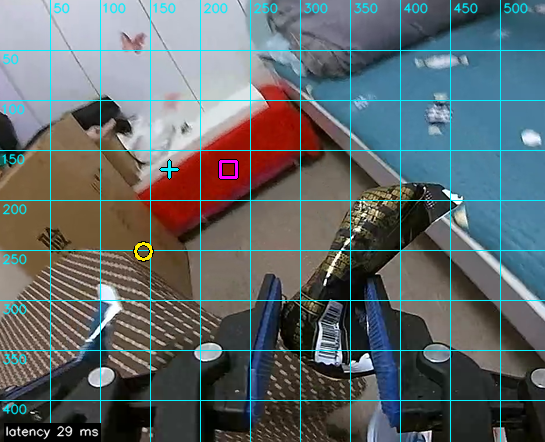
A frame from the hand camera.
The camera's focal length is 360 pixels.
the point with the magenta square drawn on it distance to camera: 1.5 meters.
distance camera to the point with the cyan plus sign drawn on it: 1.5 meters.
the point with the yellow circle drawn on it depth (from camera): 1.3 meters.
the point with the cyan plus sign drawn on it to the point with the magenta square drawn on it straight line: 0.3 meters.
